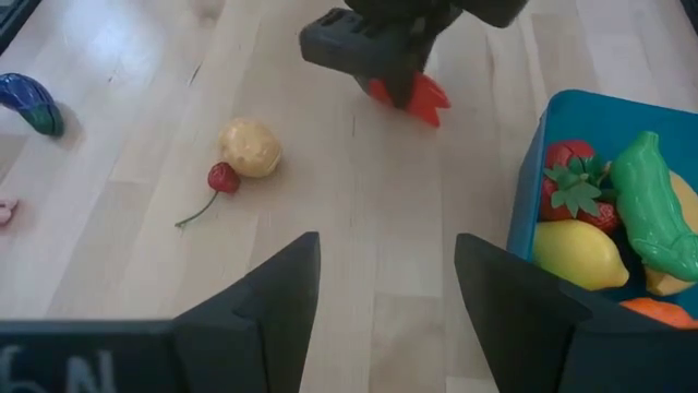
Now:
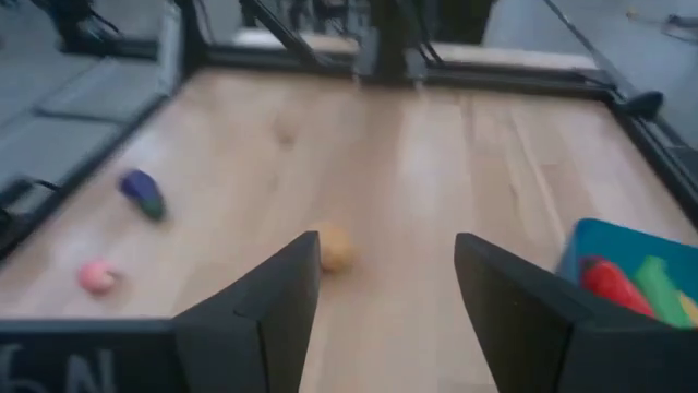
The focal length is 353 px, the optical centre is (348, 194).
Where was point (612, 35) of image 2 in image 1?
out of view
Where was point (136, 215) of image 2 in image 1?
[30, 131]
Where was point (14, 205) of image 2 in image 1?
out of view
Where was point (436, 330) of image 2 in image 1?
[376, 237]
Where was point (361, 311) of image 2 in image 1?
[290, 222]
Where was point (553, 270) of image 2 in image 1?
[524, 155]
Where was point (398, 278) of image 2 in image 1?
[335, 180]
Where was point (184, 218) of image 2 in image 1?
[88, 130]
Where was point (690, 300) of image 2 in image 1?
[686, 184]
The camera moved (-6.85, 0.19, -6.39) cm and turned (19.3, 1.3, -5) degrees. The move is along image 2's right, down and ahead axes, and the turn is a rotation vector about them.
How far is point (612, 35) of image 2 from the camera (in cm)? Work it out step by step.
In image 1: out of view, so can't triangulate
Depth by eye ≈ 308.4 cm
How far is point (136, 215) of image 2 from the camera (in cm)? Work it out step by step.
In image 1: (30, 131)
Lens distortion: small
With the camera's turn undone = (30, 131) rotated by (-19.3, -1.3, 5) degrees = (22, 223)
Disparity in x = 22 - 136 = -114 px
Pixels from centre = 22 - 348 = -326 px
Depth = (focal length · move right - pixels from centre · move ahead) / disparity = (353 · (-6.85) - (-326) · (-6.39)) / (-114) = (-2418.05 - 2083.14) / (-114) = -4501.19 / (-114) = 39.5 cm
